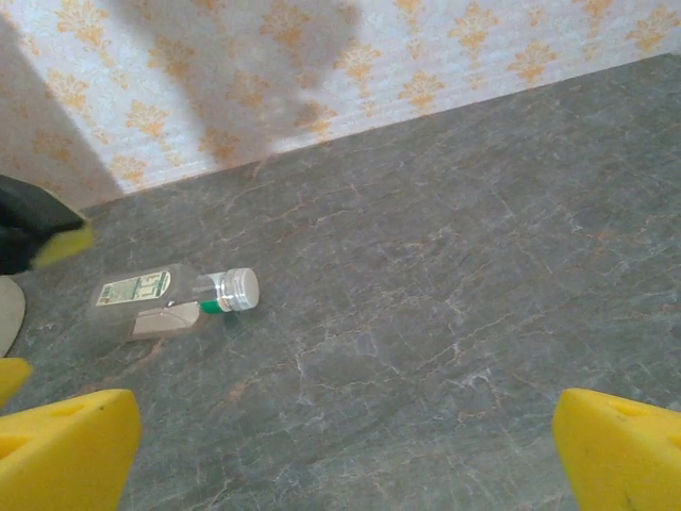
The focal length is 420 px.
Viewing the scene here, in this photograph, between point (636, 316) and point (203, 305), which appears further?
point (203, 305)

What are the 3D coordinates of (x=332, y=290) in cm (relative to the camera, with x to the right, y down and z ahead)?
(-1.2, 3.8, 41.4)

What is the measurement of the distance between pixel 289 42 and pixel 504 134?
0.915 feet

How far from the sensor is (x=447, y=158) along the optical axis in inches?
19.61

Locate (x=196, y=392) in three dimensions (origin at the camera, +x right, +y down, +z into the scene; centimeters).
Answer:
(-13.6, 12.8, 37.8)

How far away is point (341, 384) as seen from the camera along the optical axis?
34.9 centimetres

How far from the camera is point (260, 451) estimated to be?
1.081ft

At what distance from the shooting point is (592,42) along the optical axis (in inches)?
20.05

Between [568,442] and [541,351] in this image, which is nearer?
[568,442]

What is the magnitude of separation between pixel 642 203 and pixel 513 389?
0.228 meters

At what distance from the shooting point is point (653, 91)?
485mm

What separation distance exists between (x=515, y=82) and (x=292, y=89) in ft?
0.956

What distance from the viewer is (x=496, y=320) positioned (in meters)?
0.351

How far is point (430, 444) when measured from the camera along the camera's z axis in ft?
0.993

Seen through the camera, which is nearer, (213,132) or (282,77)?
(282,77)

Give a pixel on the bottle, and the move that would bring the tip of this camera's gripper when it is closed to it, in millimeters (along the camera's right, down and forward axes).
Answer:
(170, 300), offset (-163, 10, 294)

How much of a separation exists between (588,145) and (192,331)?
47.1 centimetres

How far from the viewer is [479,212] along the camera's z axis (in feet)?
1.416
